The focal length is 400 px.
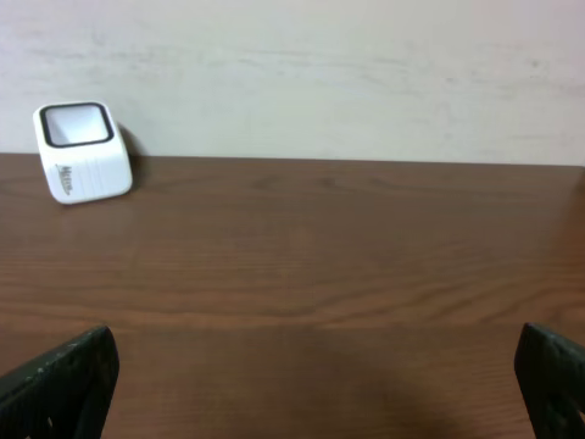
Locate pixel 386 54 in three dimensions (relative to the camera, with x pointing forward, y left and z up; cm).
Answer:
(54.5, -13.3, 23.1)

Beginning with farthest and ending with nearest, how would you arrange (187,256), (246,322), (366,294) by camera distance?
(187,256), (366,294), (246,322)

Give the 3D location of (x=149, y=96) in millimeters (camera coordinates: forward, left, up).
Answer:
(560, 199, 171)

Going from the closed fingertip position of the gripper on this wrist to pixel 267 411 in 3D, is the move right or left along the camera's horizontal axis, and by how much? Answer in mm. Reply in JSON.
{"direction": "left", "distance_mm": 20}

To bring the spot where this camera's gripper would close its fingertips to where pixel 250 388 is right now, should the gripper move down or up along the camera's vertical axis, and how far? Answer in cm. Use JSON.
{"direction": "down", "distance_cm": 8.0}

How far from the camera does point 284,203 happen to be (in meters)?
0.49

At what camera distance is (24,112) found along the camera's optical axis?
0.56m

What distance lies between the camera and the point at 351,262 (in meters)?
0.40

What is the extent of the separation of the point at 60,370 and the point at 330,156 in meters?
0.56

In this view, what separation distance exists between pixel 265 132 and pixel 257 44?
0.12m

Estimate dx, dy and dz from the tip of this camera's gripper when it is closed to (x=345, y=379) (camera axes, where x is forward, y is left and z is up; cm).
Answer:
(18.3, -3.3, -7.9)

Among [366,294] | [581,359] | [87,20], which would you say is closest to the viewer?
[581,359]

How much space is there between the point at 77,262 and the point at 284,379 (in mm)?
234

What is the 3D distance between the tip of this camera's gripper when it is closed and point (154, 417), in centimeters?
20.2

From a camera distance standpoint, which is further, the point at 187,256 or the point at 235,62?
the point at 235,62

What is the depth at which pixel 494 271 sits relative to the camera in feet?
1.28

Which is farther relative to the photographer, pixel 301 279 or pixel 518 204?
pixel 518 204

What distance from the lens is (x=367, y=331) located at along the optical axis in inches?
12.50

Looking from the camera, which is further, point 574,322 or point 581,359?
point 574,322

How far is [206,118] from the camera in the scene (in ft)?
1.90

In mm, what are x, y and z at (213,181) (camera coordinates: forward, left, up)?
(538, 105, 52)

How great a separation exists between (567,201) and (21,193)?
28.10 inches

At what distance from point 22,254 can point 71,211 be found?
3.22 inches

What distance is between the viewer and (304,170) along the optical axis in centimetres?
58.1

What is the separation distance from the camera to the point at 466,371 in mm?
285

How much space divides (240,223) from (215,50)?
0.820 ft

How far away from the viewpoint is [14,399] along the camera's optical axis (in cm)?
6.8
